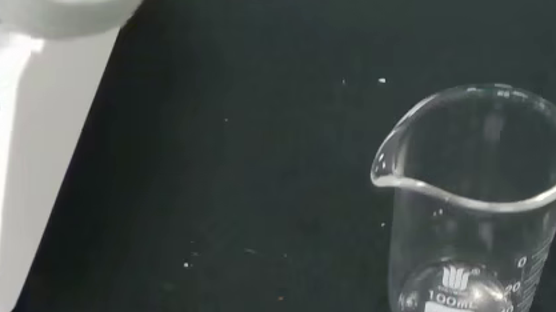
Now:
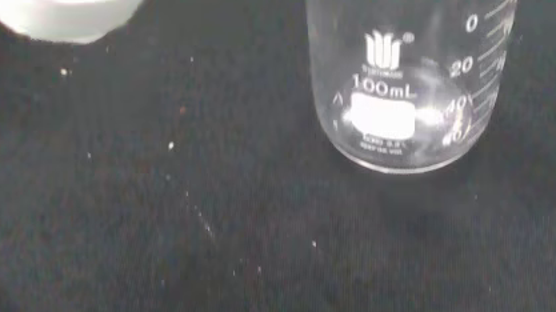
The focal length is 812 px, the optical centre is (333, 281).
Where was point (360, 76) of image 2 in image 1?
[435, 292]
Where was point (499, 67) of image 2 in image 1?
[536, 282]
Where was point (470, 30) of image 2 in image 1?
[520, 266]
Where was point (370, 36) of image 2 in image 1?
[446, 269]
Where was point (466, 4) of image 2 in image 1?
[518, 250]
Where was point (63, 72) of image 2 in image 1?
[186, 265]
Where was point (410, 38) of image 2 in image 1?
[476, 271]
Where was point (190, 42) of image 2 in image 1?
[284, 241]
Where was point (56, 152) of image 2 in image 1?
out of view
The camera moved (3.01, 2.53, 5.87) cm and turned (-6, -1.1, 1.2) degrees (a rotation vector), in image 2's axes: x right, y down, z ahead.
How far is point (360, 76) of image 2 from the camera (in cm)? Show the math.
Match in image 1: (435, 292)
Lens distortion: small
Without the rotation = (435, 292) rotated by (6, 1.1, -1.2) degrees = (451, 204)
Disparity in y = 204 − 76 = 128 px
Pixels from centre = 204 − 281 = -77 px
Depth = (focal length × move down − pixels from centre × move ahead) ÷ disparity = (812 × 2.53 − (-77) × 5.87) ÷ 128 = (2054.36 − (-451.99)) ÷ 128 = 2506.35 ÷ 128 = 19.6 cm
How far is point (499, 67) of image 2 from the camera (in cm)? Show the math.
Match in image 1: (536, 282)
Lens distortion: small
Without the rotation = (536, 282) rotated by (6, 1.1, -1.2) degrees = (553, 192)
Disparity in y = 192 − 67 = 125 px
Pixels from centre = 192 − 281 = -89 px
Depth = (focal length × move down − pixels from centre × move ahead) ÷ disparity = (812 × 2.53 − (-89) × 5.87) ÷ 125 = (2054.36 − (-522.43)) ÷ 125 = 2576.79 ÷ 125 = 20.6 cm
